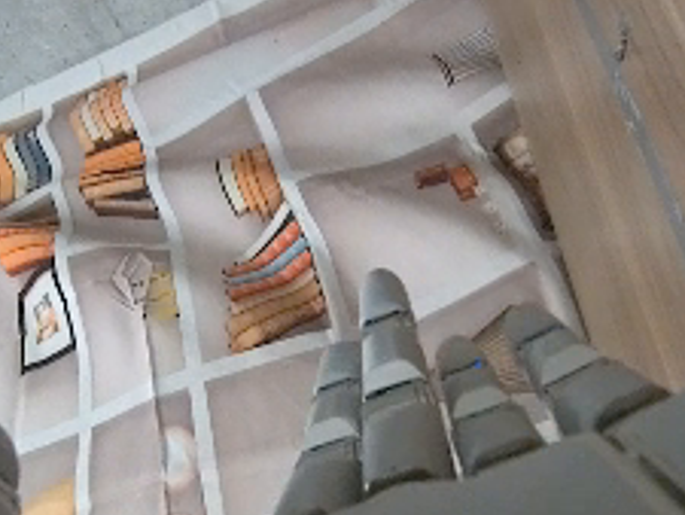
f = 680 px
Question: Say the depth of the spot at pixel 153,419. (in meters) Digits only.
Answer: 0.652

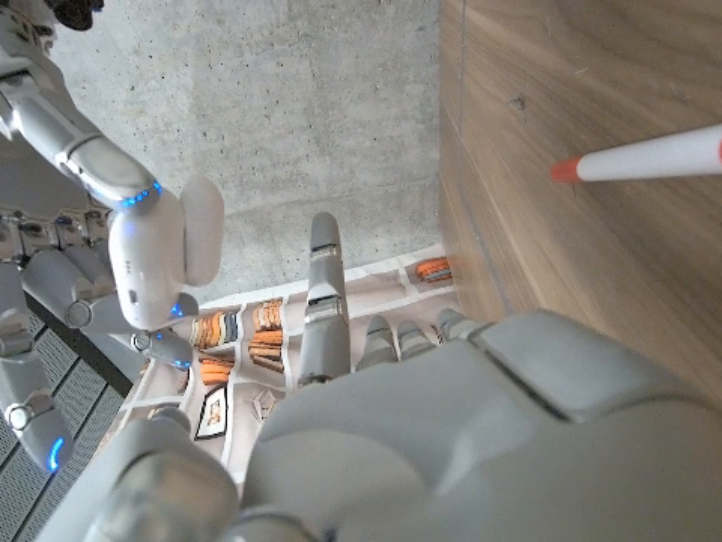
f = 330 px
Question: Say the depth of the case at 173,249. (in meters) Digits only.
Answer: 0.128

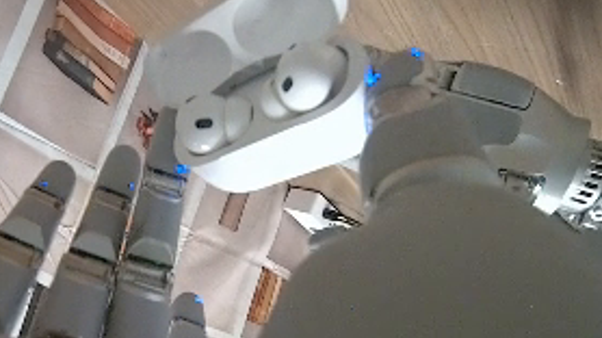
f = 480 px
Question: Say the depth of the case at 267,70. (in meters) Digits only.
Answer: 0.146

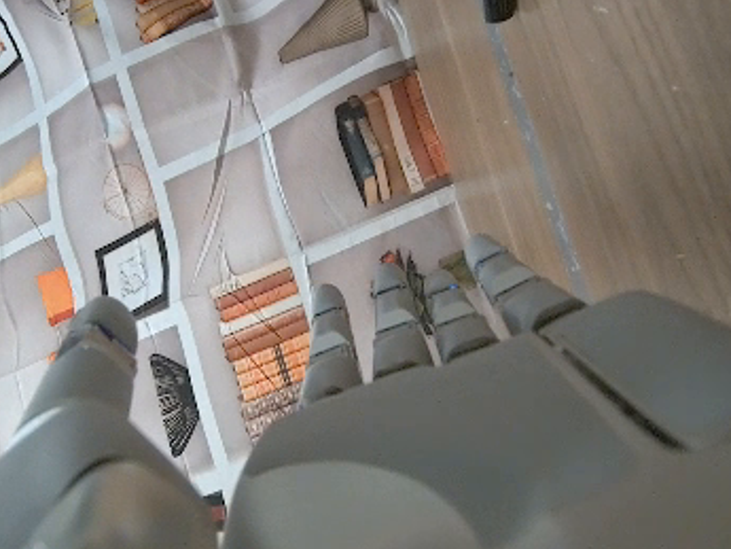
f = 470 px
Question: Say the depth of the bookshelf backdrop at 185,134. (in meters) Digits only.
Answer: 0.580

